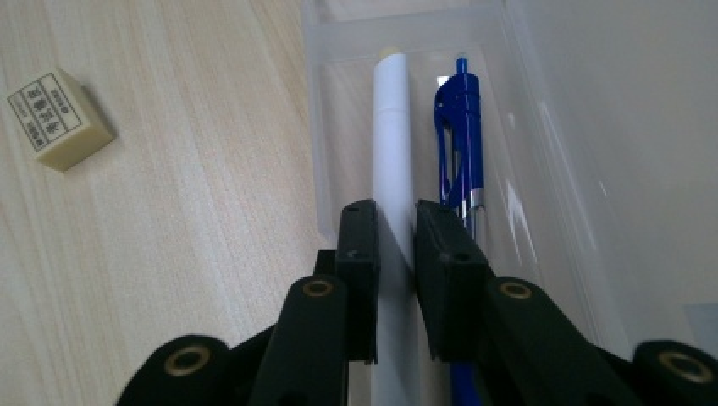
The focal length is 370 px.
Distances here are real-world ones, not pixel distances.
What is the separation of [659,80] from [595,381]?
0.143 m

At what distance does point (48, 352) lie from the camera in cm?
11.9

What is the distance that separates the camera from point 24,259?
0.128 metres

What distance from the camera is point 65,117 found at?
0.129 meters

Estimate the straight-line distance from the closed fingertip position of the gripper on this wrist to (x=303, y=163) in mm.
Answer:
42

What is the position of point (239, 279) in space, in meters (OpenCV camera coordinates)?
(-0.040, 0.026, 0.123)

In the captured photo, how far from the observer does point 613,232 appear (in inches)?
4.84

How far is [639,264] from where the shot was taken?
0.119m

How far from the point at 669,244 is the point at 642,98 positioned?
0.182 feet

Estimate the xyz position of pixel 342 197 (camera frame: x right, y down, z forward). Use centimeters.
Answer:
(-0.6, -0.2, 13.0)

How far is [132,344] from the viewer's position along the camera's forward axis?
0.118 meters

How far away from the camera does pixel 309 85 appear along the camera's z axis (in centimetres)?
14.3

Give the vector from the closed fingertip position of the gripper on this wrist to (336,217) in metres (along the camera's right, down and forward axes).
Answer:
(-0.017, -0.001, 0.016)

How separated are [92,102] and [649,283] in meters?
0.212

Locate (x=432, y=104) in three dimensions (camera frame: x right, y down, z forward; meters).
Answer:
(0.028, -0.038, 0.140)

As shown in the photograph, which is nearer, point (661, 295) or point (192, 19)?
point (661, 295)

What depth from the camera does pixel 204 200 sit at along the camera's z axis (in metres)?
0.132

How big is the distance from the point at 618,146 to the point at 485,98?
0.050 meters

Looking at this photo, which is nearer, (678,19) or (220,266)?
(220,266)

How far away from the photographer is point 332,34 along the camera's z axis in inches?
5.95

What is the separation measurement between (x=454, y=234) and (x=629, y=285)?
80mm

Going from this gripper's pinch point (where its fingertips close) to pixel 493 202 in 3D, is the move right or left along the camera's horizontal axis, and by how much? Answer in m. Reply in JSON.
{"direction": "right", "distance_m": 0.038}

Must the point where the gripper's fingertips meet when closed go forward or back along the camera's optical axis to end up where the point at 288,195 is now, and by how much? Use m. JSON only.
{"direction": "forward", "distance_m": 0.019}

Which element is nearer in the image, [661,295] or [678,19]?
[661,295]

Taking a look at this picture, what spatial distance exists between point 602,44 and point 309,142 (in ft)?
0.401
